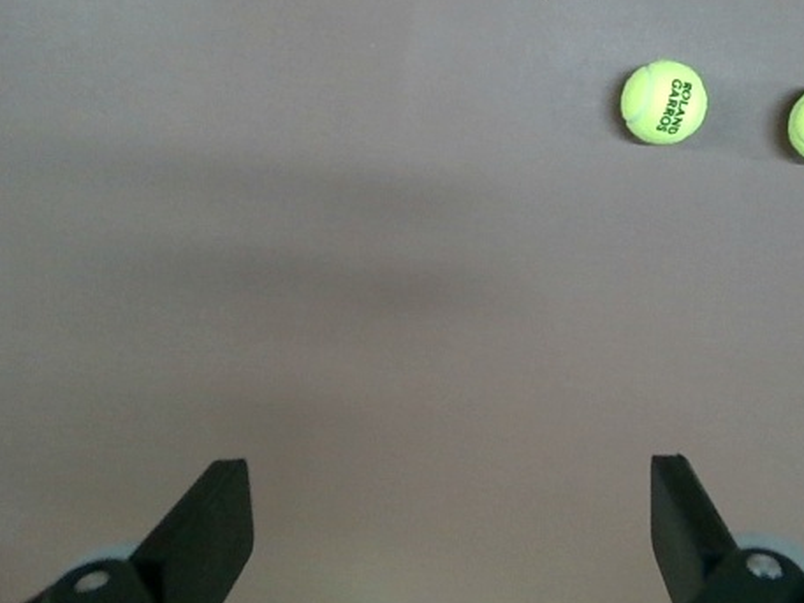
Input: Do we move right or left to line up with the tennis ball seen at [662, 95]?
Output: Should be right.
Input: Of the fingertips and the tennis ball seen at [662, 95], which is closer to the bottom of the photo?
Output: The fingertips are nearer the bottom of the photo than the tennis ball seen at [662, 95].
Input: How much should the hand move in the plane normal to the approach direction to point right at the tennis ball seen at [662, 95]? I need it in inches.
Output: Shift 5.8 in right and 4.5 in up.
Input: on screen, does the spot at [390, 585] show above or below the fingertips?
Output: In the image, the spot at [390, 585] is below the fingertips.
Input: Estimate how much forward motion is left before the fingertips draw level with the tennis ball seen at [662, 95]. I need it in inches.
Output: 15.4 in along the approach axis.
